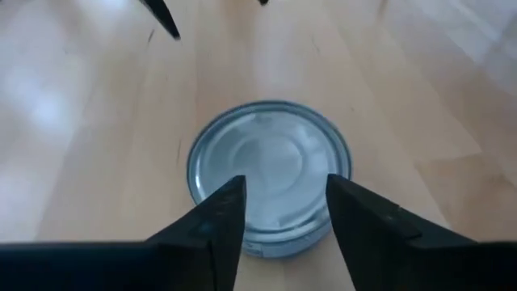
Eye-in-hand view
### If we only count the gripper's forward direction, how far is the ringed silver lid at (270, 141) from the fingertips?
Along the tool axis, the ringed silver lid at (270, 141) sits beyond the tool tip by 0.050 metres.

